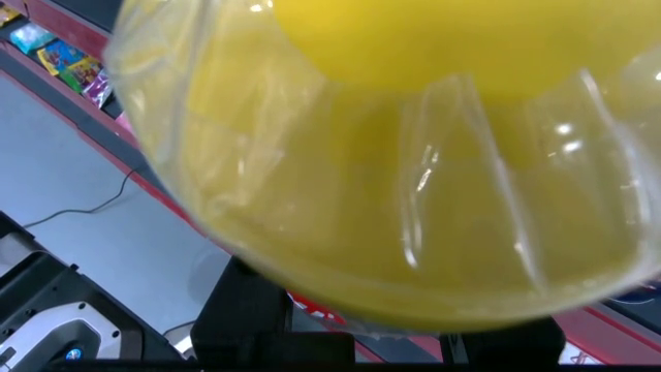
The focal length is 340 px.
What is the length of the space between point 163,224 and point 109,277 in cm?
26.0

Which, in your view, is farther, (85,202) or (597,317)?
(85,202)

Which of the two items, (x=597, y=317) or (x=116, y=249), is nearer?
(x=597, y=317)

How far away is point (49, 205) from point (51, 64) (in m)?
0.63

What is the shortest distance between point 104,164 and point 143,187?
0.830 feet

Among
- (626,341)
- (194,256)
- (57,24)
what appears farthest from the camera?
(194,256)

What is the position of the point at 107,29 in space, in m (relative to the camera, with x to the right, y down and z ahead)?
(-0.280, -0.197, 0.430)

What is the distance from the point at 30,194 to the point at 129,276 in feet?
1.91

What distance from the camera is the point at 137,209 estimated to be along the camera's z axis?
133.7 cm

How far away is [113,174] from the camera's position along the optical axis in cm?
139.8

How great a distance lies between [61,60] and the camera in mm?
1016

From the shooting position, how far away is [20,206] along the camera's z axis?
1358mm

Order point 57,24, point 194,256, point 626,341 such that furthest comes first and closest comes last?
point 194,256, point 57,24, point 626,341

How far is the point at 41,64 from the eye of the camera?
102.8cm

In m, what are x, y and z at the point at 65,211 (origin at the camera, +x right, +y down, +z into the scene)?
(-1.048, 0.104, 1.352)

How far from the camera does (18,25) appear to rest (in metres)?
1.16

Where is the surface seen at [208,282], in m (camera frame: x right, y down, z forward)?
(-0.423, 0.341, 1.192)

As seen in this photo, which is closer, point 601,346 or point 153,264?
point 601,346

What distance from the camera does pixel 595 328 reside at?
0.23 meters

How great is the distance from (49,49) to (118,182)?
0.53 m

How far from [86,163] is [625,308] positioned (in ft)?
5.62

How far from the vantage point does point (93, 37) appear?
439 millimetres

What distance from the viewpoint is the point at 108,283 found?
48.52 inches
